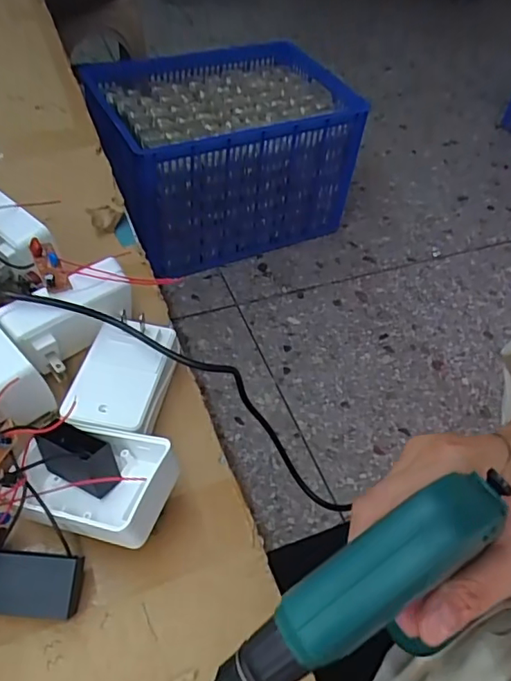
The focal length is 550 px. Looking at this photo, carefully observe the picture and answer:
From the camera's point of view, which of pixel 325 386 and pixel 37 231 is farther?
pixel 325 386

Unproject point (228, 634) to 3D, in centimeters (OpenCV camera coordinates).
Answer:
(-1.4, 15.3, 28.4)

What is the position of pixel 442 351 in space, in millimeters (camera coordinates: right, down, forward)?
(492, 28, 1440)

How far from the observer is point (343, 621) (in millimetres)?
189

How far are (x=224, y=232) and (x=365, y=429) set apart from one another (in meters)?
0.639

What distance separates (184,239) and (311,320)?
398 mm

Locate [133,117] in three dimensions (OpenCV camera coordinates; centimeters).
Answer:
(-31.4, -57.3, 140.6)

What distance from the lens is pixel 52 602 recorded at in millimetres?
271

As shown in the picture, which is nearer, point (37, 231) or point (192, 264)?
point (37, 231)

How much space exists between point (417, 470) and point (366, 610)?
76 millimetres

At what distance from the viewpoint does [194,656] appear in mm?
276

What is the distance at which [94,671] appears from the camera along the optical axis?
0.887 ft

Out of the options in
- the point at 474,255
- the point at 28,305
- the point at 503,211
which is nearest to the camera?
the point at 28,305

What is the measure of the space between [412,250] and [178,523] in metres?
1.494

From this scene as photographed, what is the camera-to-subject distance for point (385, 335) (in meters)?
1.444

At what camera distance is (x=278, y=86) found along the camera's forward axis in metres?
1.565

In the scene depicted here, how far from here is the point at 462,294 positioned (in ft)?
5.160

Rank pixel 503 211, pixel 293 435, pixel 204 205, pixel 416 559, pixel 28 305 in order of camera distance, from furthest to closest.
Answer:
pixel 503 211 > pixel 204 205 > pixel 293 435 > pixel 28 305 > pixel 416 559

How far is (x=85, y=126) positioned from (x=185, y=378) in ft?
1.154

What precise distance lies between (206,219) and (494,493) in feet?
4.226

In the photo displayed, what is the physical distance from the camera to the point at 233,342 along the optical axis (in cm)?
138.6

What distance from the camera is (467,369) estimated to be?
1.390 meters

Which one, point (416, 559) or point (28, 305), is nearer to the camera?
point (416, 559)
